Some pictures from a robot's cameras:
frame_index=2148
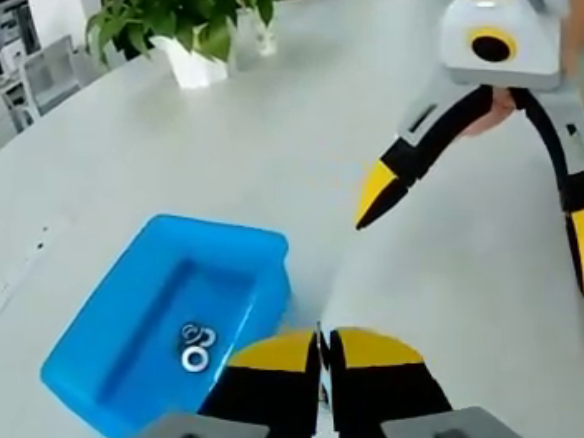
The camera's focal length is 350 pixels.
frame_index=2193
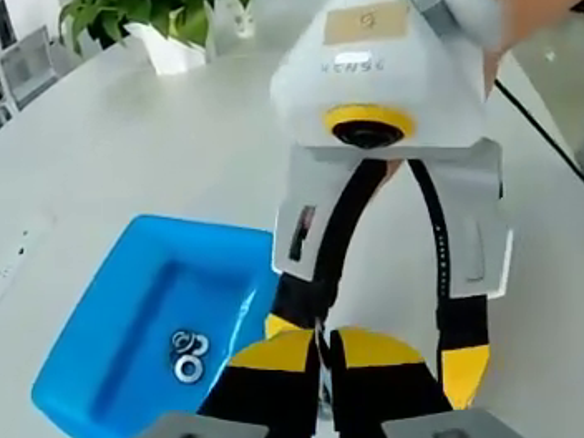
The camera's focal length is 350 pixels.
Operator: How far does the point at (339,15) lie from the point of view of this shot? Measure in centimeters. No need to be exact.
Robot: 9
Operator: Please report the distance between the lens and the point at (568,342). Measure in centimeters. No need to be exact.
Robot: 17
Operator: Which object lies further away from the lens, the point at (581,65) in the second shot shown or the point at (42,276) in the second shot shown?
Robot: point at (581,65) in the second shot shown
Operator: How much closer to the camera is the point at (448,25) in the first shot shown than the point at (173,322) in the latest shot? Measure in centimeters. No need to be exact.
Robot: 8
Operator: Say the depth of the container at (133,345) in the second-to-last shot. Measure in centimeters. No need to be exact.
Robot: 24
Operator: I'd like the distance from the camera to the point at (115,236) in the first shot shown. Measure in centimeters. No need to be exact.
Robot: 35
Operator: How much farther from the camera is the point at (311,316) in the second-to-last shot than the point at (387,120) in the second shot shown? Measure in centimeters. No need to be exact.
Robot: 15
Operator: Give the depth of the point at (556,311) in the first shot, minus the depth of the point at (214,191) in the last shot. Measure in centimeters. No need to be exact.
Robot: -15
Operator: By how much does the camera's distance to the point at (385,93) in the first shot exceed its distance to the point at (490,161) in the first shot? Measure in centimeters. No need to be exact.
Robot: 16
